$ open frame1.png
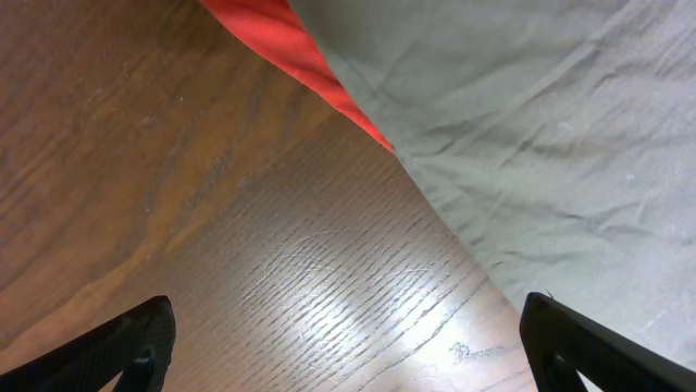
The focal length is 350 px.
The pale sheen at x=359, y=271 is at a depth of 23.0 centimeters.
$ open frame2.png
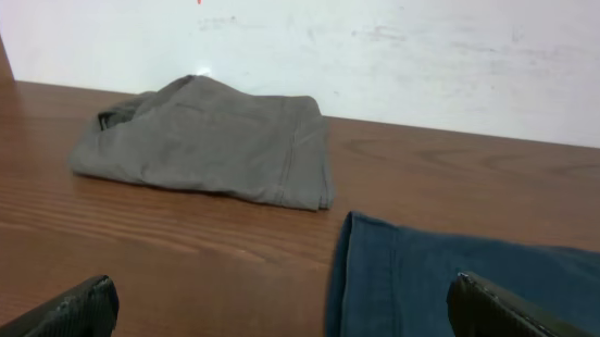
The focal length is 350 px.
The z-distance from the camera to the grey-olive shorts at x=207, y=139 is 43.1 centimeters.
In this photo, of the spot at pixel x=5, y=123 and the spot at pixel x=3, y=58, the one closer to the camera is the spot at pixel x=5, y=123.
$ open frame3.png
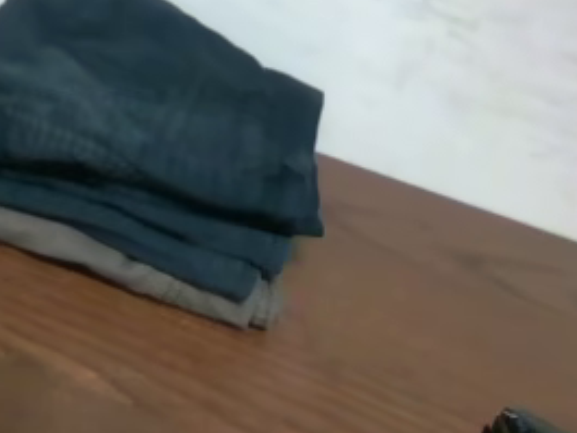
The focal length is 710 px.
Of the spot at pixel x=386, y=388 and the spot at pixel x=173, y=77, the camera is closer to the spot at pixel x=386, y=388.
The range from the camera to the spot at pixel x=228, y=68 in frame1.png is 19.4 centimeters.
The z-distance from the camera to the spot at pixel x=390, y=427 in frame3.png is 37.5 centimeters.
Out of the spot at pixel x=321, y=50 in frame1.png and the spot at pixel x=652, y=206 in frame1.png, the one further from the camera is the spot at pixel x=652, y=206 in frame1.png.
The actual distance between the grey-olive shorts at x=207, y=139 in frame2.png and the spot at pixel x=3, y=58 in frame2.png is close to 44.2 centimeters.
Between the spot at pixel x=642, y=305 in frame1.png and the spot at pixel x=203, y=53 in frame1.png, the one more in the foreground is the spot at pixel x=203, y=53 in frame1.png.
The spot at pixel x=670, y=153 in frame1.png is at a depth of 20.7 centimeters.
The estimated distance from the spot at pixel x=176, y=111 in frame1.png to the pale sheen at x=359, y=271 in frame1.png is 14.6 centimeters.
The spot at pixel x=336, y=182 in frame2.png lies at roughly 44.2 centimeters from the camera.
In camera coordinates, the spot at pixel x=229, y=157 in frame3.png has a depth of 42.1 centimeters.
